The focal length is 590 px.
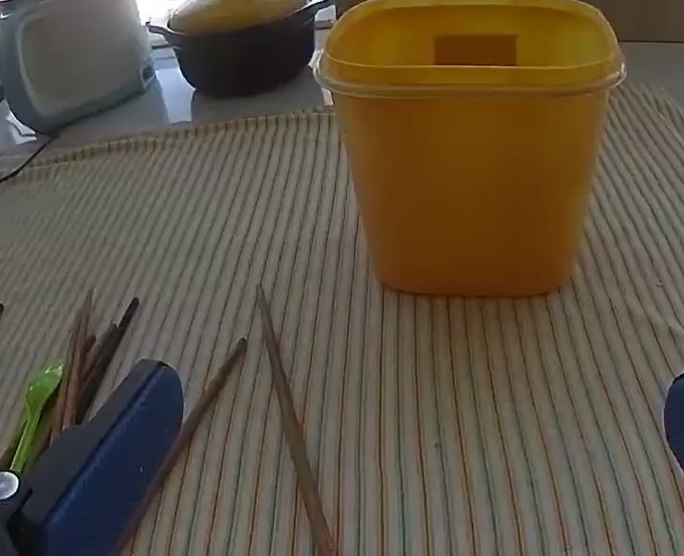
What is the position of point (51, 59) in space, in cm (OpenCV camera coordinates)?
(-30.9, -21.1, 52.1)

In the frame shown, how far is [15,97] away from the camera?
51.6cm

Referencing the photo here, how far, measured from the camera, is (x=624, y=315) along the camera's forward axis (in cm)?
29.6

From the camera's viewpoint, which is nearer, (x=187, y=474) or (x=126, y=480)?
(x=126, y=480)

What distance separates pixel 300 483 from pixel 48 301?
0.744 ft

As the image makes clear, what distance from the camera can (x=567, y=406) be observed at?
0.26m

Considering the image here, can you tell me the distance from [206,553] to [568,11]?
33.1 centimetres

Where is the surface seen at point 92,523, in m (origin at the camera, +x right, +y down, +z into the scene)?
(-0.038, 0.037, 0.077)

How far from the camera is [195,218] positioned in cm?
41.5

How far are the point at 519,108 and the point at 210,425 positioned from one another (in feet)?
0.69

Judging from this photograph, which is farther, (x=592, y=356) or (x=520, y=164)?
(x=592, y=356)

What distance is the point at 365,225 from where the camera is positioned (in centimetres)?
31.5

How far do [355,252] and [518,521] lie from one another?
0.20 m

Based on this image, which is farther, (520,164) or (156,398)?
(520,164)

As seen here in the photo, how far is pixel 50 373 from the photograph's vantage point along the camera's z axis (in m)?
0.31

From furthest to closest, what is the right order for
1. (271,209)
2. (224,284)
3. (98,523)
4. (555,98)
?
(271,209) > (224,284) > (555,98) > (98,523)

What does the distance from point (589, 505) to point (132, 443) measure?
20.5 cm

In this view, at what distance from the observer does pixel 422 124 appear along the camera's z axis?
9.56 inches

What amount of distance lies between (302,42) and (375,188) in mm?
338

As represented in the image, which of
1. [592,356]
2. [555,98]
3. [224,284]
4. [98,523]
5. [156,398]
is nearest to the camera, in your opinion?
[98,523]

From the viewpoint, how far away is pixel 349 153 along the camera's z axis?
0.922 ft

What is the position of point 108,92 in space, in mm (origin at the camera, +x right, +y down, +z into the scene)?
(-262, -193, 583)

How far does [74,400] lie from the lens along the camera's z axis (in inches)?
11.57
